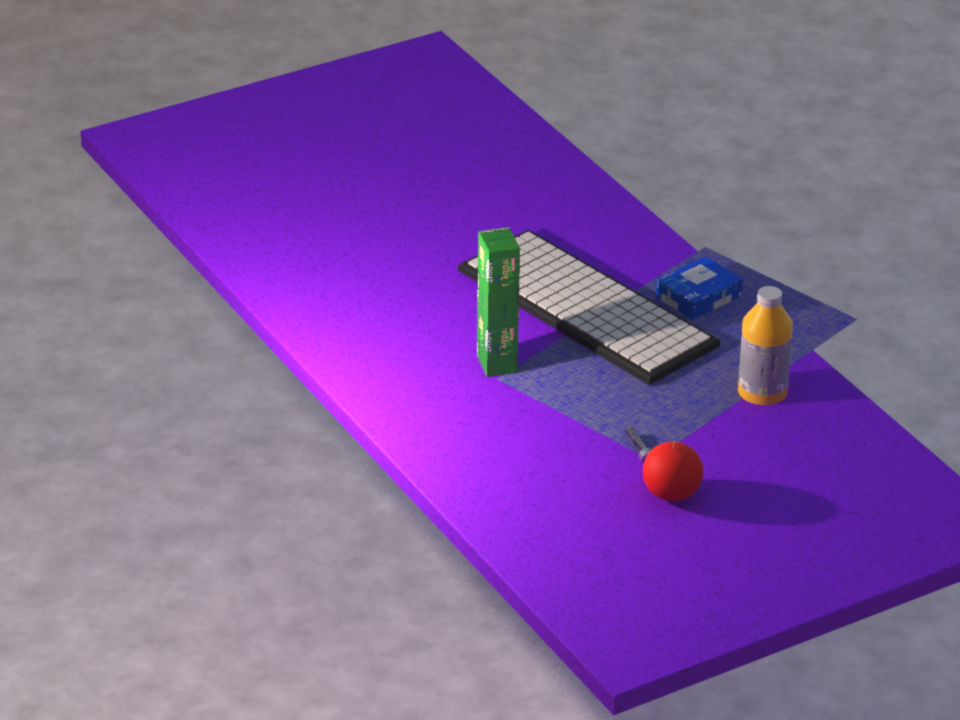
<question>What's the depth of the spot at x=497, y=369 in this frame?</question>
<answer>4.28 m</answer>
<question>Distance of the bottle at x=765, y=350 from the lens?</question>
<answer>4.19 m</answer>
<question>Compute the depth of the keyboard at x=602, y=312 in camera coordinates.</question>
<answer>4.38 m</answer>
